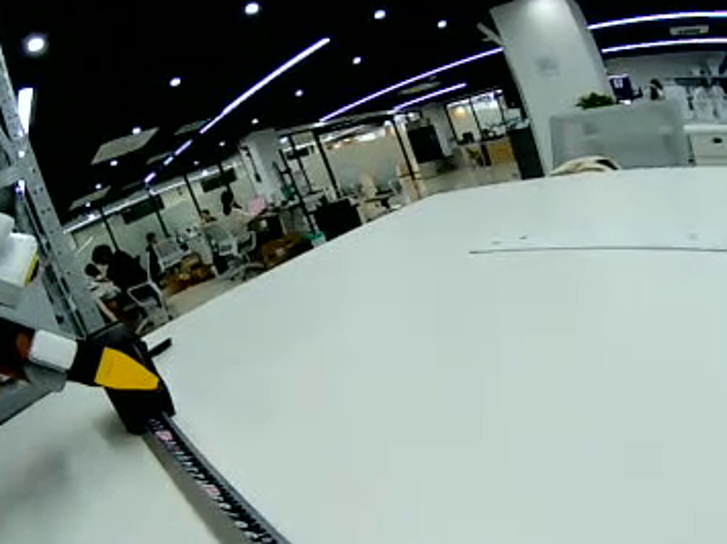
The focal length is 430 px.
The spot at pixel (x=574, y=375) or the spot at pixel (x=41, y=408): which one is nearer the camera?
spot at pixel (x=574, y=375)
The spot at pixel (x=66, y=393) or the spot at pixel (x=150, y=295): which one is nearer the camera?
spot at pixel (x=66, y=393)
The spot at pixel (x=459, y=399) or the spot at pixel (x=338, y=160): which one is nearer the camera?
spot at pixel (x=459, y=399)
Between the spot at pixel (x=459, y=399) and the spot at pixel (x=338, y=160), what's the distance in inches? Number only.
231.6
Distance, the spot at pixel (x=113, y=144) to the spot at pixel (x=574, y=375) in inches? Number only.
241.1
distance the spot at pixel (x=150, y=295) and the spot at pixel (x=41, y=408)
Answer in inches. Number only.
173.6
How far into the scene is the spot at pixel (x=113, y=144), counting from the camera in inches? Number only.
195.9
